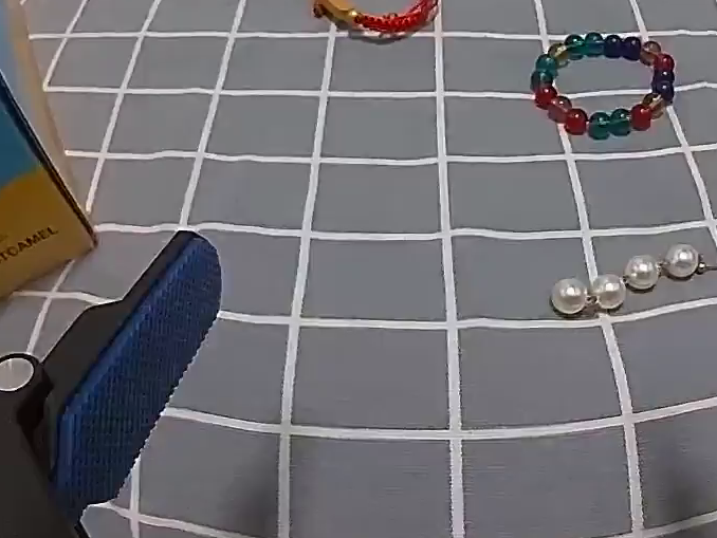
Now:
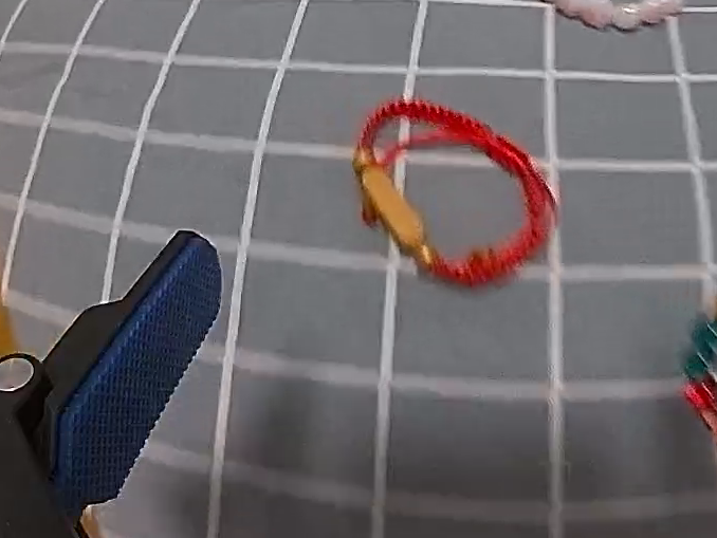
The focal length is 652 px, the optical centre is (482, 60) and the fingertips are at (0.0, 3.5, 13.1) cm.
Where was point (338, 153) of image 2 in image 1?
out of view
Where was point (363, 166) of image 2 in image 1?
out of view
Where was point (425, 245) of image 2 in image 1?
[355, 12]
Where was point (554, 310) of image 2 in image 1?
[438, 51]
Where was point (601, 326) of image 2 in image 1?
[470, 59]
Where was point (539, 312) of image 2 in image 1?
[429, 51]
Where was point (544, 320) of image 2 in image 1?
[432, 56]
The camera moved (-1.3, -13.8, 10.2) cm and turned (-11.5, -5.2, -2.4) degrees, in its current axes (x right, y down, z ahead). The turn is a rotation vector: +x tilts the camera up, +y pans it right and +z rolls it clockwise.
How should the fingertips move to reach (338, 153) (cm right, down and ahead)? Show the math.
In image 1: out of view, so can't triangulate
Depth ~ 21.7 cm
Right of the camera ~ -4.9 cm
Down from the camera ~ 3.2 cm
Offset = (right, down, depth) - fingertips = (-4.9, 3.2, 21.7) - (0.0, 3.5, 13.1) = (-4.9, -0.3, 8.6) cm
Between the fingers? no
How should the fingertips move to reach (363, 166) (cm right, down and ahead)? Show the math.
In image 1: out of view, so can't triangulate
Depth ~ 20.4 cm
Right of the camera = (x - centre x) * depth / focal length = (363 - 482) * 20.4 / 652 = -3.7 cm
Down from the camera = (y - centre y) * depth / focal length = (166 - 60) * 20.4 / 652 = 3.3 cm
Offset = (right, down, depth) - fingertips = (-3.7, 3.3, 20.4) - (0.0, 3.5, 13.1) = (-3.7, -0.2, 7.3) cm
Between the fingers? no
